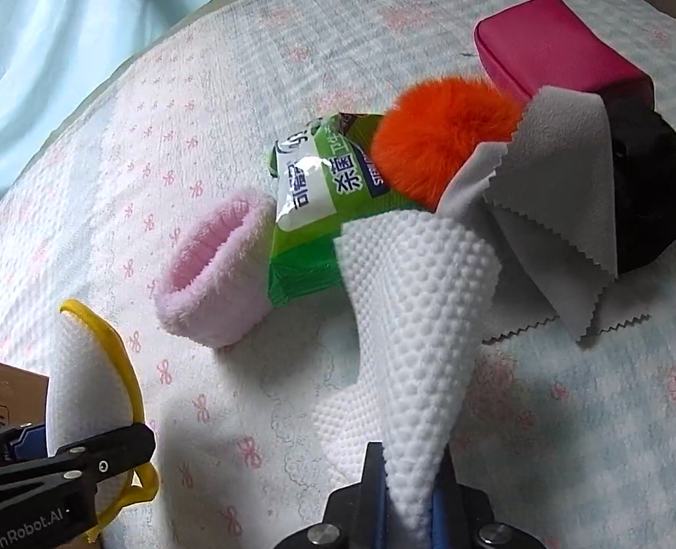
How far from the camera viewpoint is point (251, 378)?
0.640ft

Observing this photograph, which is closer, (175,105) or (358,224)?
(358,224)

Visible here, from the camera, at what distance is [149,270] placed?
0.26 metres

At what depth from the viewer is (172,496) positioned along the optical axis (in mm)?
188

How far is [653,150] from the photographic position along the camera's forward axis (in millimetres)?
112

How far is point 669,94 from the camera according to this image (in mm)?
170

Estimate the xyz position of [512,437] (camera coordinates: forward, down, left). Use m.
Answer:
(0.136, 0.063, -0.068)

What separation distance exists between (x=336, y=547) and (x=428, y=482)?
0.108ft

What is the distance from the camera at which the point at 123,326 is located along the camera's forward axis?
25.5cm

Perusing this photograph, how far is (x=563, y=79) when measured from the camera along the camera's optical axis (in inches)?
6.10

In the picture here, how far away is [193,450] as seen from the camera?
0.19 metres

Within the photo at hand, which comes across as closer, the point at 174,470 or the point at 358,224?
the point at 358,224

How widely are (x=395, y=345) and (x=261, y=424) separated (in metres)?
0.11

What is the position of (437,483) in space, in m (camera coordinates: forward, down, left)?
(0.084, 0.050, -0.023)

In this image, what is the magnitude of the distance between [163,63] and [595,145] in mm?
500

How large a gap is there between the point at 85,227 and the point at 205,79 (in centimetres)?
17.9

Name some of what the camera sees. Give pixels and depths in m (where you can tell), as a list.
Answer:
- magenta case (560, 53): 0.159 m
- blue curtain (13, 40)
- grey cloth (560, 203): 0.120 m
- white dimpled cloth (430, 327): 0.102 m
- orange pompom (443, 138): 0.146 m

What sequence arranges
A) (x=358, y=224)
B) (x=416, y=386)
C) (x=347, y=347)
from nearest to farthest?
(x=416, y=386) < (x=358, y=224) < (x=347, y=347)
